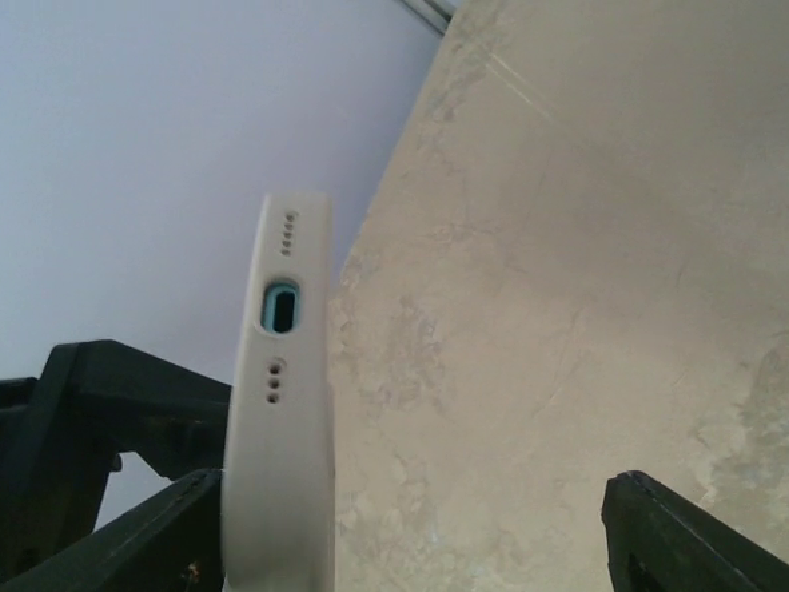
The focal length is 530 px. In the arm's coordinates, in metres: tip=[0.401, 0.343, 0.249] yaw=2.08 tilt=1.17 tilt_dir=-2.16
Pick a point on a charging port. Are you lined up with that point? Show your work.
Charging port: pixel (279, 310)
Going straight down, the gripper lands at: (418, 499)
Error right in the image ≈ 0.006 m (as if seen from straight overhead; perspective puts the point's pixel left of the landing spot)
Error up in the image ≈ 0.024 m
Image right, in the arm's axes = (cos(yaw), sin(yaw)) = (cos(2.08), sin(2.08)) = (-0.487, 0.873)
Image up, in the arm's axes = (-sin(yaw), cos(yaw)) = (-0.873, -0.487)
Move = error right · image right + error up · image up = 0.006 · (-0.487, 0.873) + 0.024 · (-0.873, -0.487) = (-0.024, -0.006) m
Target = tip + move = (0.401, 0.343) + (-0.024, -0.006) = (0.377, 0.337) m
Distance to move = √((-0.024)² + (-0.006)²) = 0.025 m
Lined up (within 0.02 m)? 0.025 ≥ 0.02, so no
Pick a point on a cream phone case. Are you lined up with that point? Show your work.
Cream phone case: pixel (279, 447)
Going straight down, the gripper lands at: (418, 499)
Error right in the image ≈ 0.006 m (as if seen from straight overhead; perspective puts the point's pixel left of the landing spot)
Error up in the image ≈ 0.002 m
Image right, in the arm's axes = (cos(yaw), sin(yaw)) = (cos(2.08), sin(2.08)) = (-0.487, 0.873)
Image up, in the arm's axes = (-sin(yaw), cos(yaw)) = (-0.873, -0.487)
Move = error right · image right + error up · image up = 0.006 · (-0.487, 0.873) + 0.002 · (-0.873, -0.487) = (-0.005, 0.004) m
Target = tip + move = (0.401, 0.343) + (-0.005, 0.004) = (0.396, 0.347) m
Distance to move = √((-0.005)² + 0.004²) = 0.006 m
Lined up (within 0.02 m)? 0.006 < 0.02, so yes
